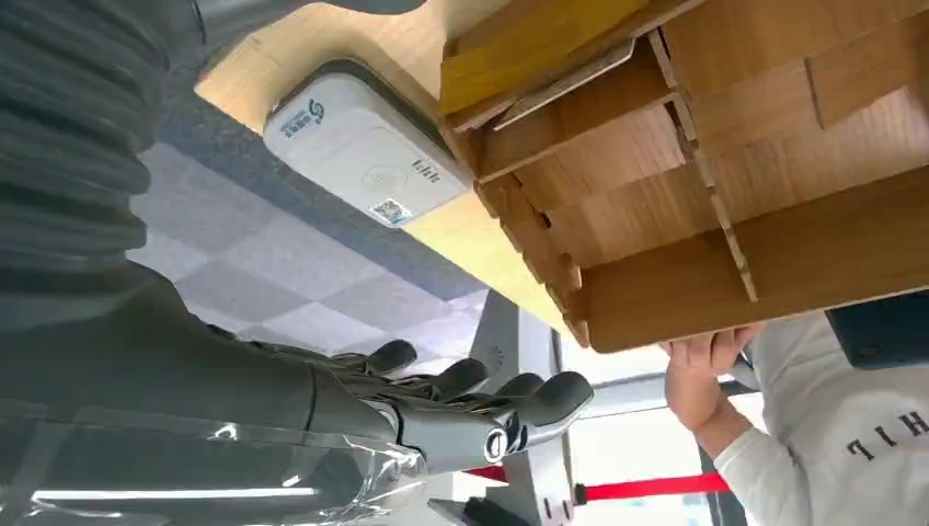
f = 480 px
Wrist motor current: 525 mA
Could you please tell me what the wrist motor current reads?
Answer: 525 mA
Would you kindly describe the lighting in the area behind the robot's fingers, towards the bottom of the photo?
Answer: Very bright and overexposed
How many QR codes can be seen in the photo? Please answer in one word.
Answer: One
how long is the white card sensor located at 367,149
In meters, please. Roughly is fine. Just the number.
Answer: 0.12
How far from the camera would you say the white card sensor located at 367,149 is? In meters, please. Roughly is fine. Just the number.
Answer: 0.29
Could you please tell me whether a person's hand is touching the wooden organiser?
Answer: Yes, a person's hand is at the edge of the wooden organiser.
